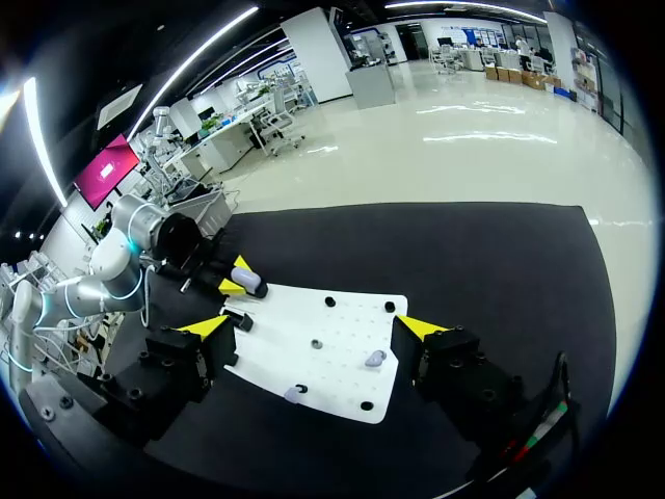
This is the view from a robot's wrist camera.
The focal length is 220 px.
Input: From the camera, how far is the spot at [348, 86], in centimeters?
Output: 382.7 cm.
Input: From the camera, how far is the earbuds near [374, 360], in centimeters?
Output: 21.2 cm.
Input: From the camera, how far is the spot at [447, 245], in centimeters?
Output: 28.1 cm.
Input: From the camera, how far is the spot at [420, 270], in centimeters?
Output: 27.5 cm.
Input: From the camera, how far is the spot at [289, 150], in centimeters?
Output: 299.4 cm.
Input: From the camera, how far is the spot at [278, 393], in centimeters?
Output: 22.4 cm.
